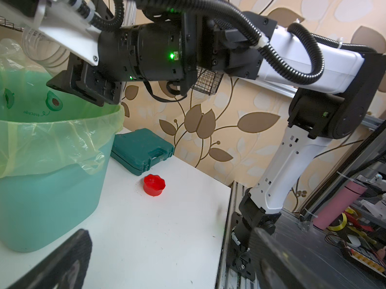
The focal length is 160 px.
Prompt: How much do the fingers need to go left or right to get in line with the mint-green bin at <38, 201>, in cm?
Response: Left by 20 cm.

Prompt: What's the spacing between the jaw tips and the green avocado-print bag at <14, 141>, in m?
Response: Roughly 0.20 m.

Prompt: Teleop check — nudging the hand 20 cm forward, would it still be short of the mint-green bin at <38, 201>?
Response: Nope.

